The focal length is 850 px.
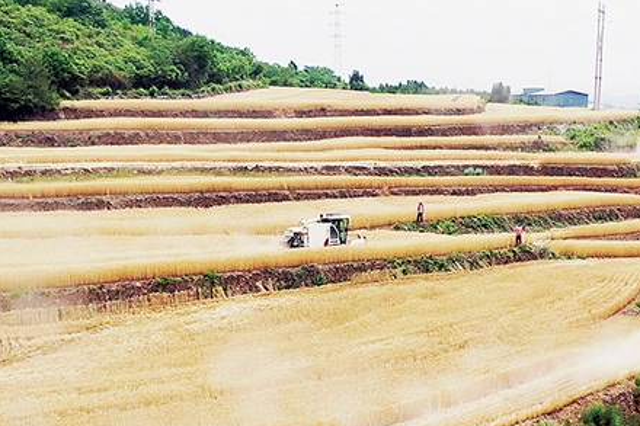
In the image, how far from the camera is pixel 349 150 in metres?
58.0

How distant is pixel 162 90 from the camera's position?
7261 centimetres

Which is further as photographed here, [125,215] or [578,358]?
[125,215]

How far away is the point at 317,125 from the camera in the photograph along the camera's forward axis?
63717 millimetres

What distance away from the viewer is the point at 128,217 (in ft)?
127

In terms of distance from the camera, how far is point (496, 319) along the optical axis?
30153mm

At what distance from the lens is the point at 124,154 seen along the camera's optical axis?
4850 centimetres

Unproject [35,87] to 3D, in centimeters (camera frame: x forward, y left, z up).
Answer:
(5537, 1865, 821)

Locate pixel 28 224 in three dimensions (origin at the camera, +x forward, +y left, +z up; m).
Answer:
(35.39, 12.22, -0.49)

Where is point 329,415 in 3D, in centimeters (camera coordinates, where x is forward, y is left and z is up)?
(2124, -23, -503)

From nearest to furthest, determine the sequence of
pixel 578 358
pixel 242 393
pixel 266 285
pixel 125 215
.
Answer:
pixel 242 393, pixel 578 358, pixel 266 285, pixel 125 215

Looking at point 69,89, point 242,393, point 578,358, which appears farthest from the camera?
point 69,89

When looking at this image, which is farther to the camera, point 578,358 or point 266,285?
point 266,285

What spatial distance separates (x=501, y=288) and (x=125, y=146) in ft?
96.2

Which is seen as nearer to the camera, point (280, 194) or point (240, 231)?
point (240, 231)

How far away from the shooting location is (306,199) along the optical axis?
4537 cm

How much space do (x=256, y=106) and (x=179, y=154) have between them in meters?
18.7

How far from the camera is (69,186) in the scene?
132 feet

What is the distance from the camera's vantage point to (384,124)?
65393mm

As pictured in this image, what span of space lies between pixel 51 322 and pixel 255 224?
12810 millimetres

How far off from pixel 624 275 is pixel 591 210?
1258 centimetres

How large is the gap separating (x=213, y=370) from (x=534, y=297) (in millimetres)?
14299

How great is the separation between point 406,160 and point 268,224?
17.2 meters
